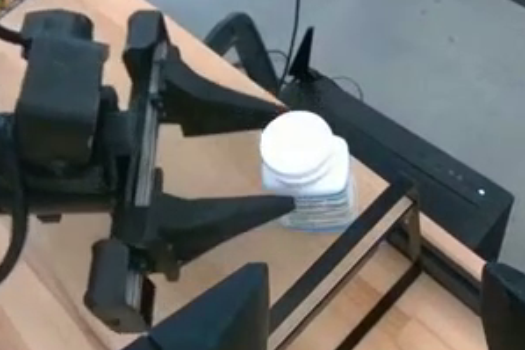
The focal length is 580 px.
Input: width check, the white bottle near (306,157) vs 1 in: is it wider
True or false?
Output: True
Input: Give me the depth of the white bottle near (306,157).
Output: 0.30 m
